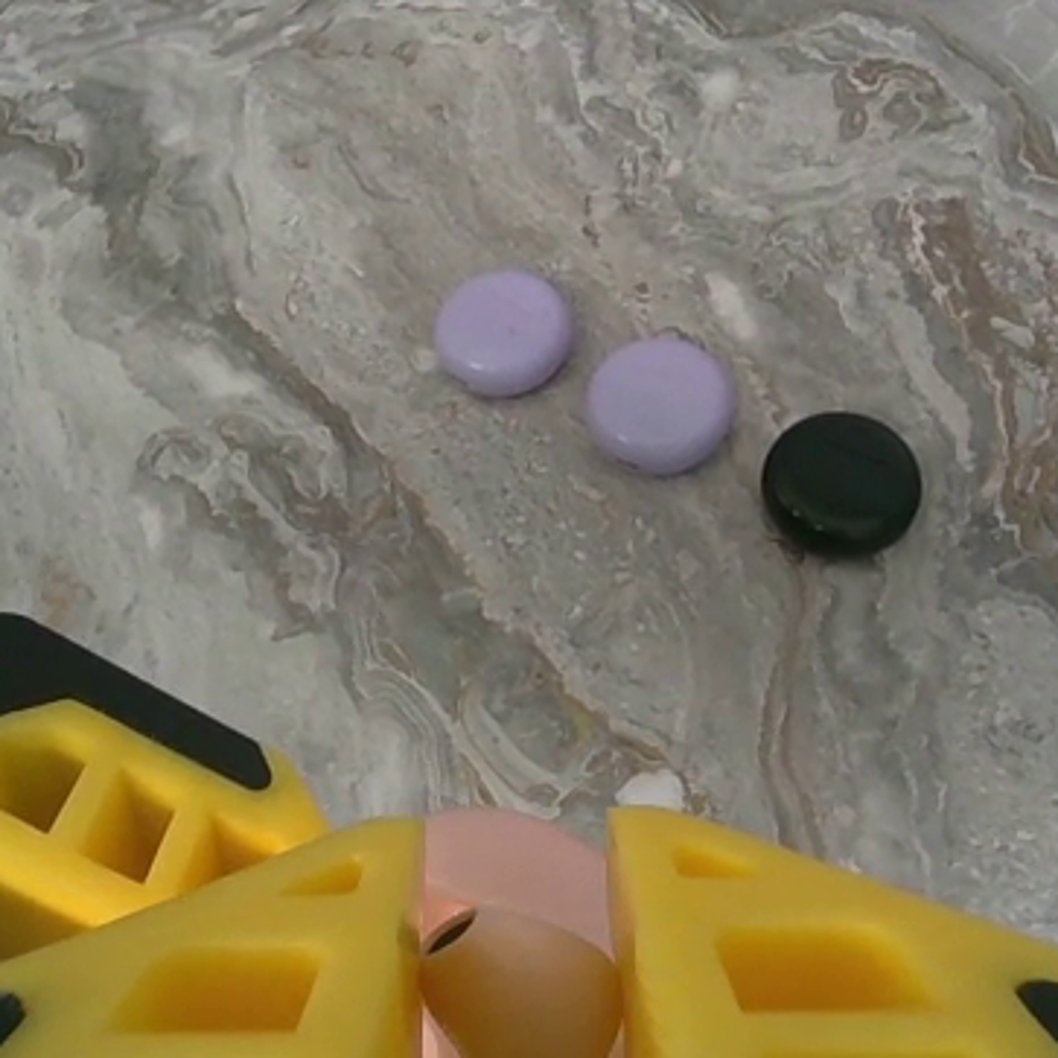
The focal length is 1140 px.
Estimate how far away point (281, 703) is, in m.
0.368
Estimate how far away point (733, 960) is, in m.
0.069
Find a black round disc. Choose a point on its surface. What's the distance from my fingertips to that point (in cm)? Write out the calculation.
Where the fingertips would meet: pixel (518, 866), depth: about 9.3 cm
Black round disc: pixel (840, 479), depth: about 35.6 cm
Forward = object depth - fingertip depth = 35.6 - 9.3 = 26.3 cm
Right of the fingertips: about 10.4 cm
Down from the fingertips: about -2.2 cm
Distance = sqrt(forward^2 + right^2 + down^2) = sqrt(26.3^2 + 10.4^2 + (-2.2)^2) = 28.4 cm
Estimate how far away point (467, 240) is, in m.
0.452
